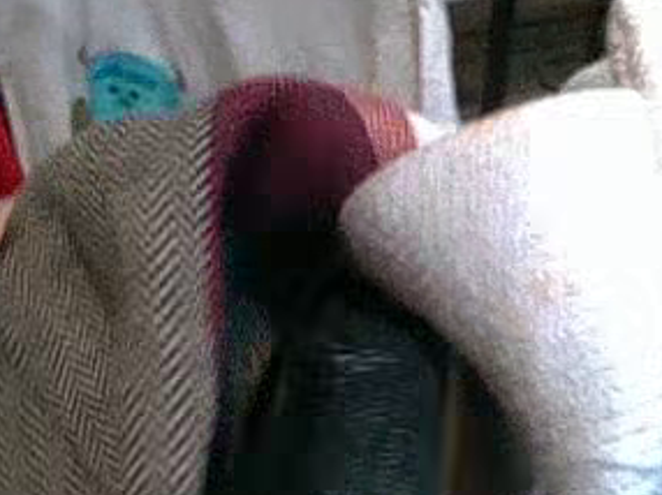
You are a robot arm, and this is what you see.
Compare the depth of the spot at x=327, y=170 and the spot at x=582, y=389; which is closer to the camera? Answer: spot at x=582, y=389
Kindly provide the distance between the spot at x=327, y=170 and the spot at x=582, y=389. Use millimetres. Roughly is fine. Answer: 32
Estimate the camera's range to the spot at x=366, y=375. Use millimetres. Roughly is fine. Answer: 68
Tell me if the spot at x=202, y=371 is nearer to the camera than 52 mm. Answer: No
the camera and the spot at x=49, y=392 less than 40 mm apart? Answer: No
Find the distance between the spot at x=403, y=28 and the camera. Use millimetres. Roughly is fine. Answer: 633
